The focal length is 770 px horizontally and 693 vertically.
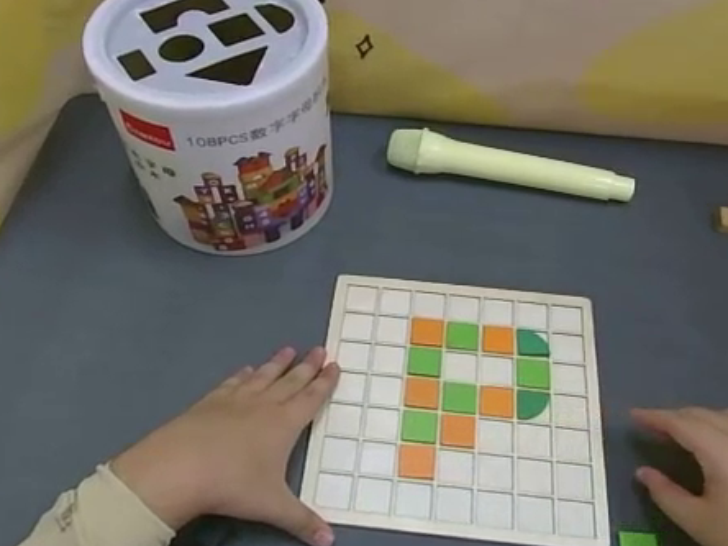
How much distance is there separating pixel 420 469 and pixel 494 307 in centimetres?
16.9

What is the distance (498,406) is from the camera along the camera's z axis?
635 millimetres

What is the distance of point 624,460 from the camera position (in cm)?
61.4

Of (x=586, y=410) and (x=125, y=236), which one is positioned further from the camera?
(x=125, y=236)

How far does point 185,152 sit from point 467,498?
35.2cm

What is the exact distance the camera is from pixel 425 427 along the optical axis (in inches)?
24.56

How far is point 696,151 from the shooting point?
0.765 meters

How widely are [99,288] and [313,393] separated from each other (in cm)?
21.9

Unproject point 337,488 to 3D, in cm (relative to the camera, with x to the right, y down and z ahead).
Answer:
(-2.0, 17.6, 60.0)

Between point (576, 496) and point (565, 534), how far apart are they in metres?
0.031

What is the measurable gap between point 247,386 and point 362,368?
9.9 cm

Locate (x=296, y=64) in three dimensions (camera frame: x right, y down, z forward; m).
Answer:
(-0.050, -0.170, 0.552)

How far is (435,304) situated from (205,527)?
0.269 metres

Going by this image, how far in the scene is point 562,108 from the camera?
733 millimetres

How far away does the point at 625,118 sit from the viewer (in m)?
0.730

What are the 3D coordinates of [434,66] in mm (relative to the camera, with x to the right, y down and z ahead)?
(67, -215, 708)

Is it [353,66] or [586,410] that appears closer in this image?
[586,410]

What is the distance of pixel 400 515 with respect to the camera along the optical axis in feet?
1.936

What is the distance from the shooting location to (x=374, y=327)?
67.5cm

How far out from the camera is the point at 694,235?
730 mm
